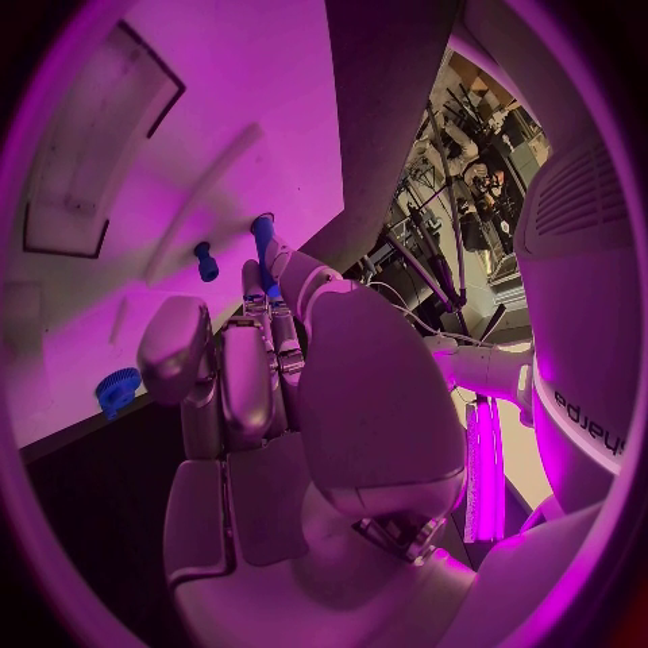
Point to a blue peg, then give the depth in centimeters. Don't guess: give "NOT_FOUND" if it isn't shown.
Answer: (263,242), 12.2 cm
What's the depth of the surface at (377,207) in this frame, in centimeters?
Answer: Somewhere near 30.5 cm.
Depth of the surface at (321,162) from the viewer, in centimeters?
Answer: It's about 12.9 cm away.
